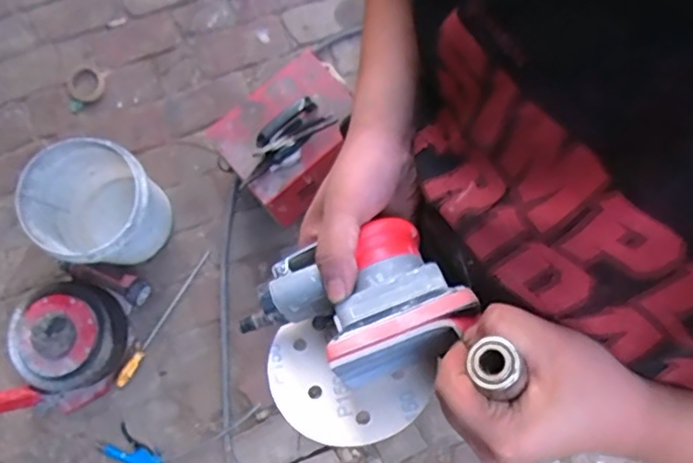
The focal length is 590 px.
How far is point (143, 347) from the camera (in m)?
1.424
